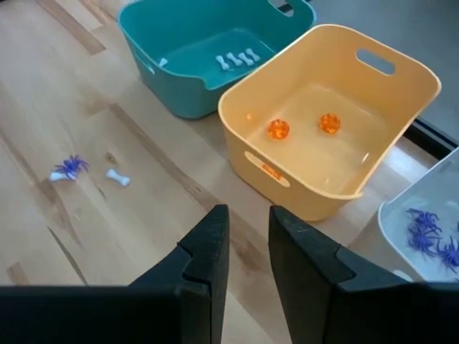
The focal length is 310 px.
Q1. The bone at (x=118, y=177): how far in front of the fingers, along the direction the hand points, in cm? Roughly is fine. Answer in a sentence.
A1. Depth-wise, along the approach, the bone at (x=118, y=177) lies in front of the fingers by 20 cm.

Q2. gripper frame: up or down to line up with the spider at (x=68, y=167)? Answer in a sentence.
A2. In the tool frame, pointing straight at the spider at (x=68, y=167) requires the gripper to move down.

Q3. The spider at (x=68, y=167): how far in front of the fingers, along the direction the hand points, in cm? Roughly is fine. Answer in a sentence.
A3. Depth-wise, along the approach, the spider at (x=68, y=167) lies in front of the fingers by 20 cm.

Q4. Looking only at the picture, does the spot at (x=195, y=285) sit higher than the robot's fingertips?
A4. No.

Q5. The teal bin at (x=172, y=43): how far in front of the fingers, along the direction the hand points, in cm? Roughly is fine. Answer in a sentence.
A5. Depth-wise, along the approach, the teal bin at (x=172, y=43) lies in front of the fingers by 35 cm.

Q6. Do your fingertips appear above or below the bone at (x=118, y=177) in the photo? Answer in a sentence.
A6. The fingertips appear below the bone at (x=118, y=177) in the photo.

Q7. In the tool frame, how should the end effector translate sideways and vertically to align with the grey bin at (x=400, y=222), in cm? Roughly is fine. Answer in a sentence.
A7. The alignment correction needed for the grey bin at (x=400, y=222) in the gripper's frame is 16 cm to the right and 10 cm down.

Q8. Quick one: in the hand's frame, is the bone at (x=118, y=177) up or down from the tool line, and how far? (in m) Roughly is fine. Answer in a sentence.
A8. The up/down move of the end effector in its own frame that lines it up with the bone at (x=118, y=177) is 0.06 m down.

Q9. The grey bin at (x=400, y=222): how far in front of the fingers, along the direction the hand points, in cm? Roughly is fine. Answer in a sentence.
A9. Depth-wise, along the approach, the grey bin at (x=400, y=222) lies in front of the fingers by 17 cm.

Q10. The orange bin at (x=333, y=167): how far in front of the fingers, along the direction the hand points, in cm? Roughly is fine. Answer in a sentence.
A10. Depth-wise, along the approach, the orange bin at (x=333, y=167) lies in front of the fingers by 21 cm.

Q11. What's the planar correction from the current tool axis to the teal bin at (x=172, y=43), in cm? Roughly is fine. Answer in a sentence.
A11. The sideways and vertical offset from the gripper's axis to the teal bin at (x=172, y=43) is 8 cm to the left and 7 cm up.

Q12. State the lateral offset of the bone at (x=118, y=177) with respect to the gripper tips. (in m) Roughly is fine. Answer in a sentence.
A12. The left/right displacement of the bone at (x=118, y=177) relative to the tool tip is 0.12 m to the left.

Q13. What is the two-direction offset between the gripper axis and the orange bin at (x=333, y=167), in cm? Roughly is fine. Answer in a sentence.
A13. To line the gripper up with the orange bin at (x=333, y=167) in its own frame, it should move 10 cm to the right and 6 cm down.

